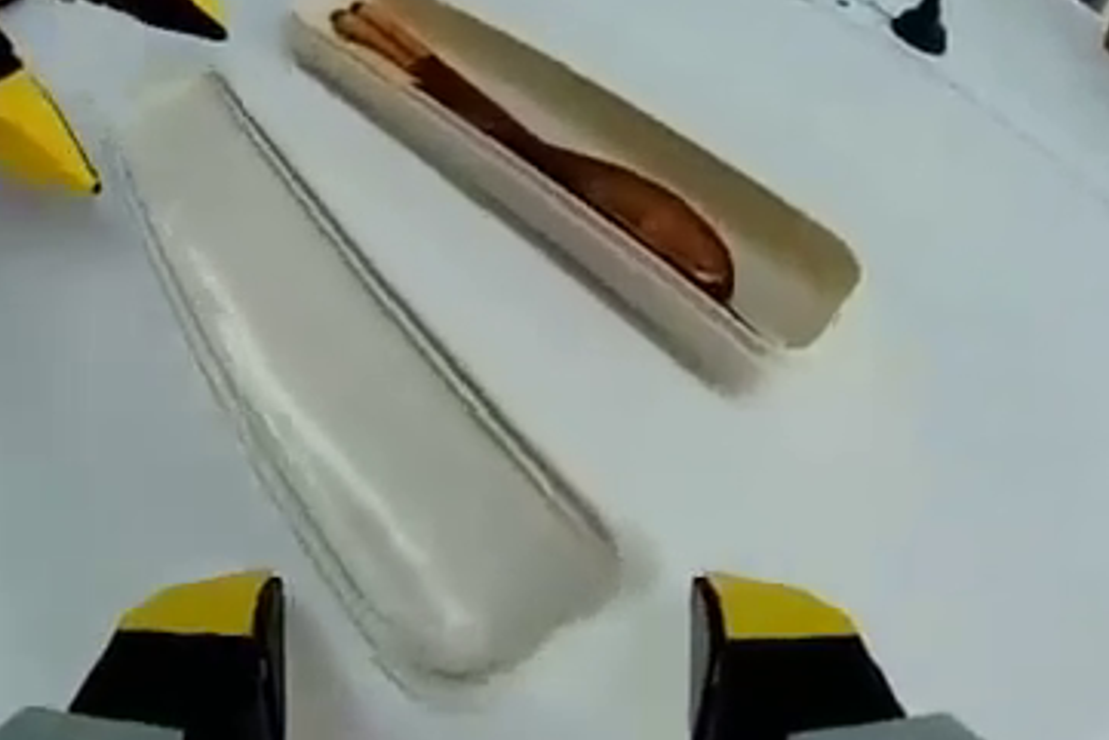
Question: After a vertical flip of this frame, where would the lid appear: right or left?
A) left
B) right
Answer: A)

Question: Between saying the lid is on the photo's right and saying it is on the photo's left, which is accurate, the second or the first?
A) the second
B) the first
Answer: A)

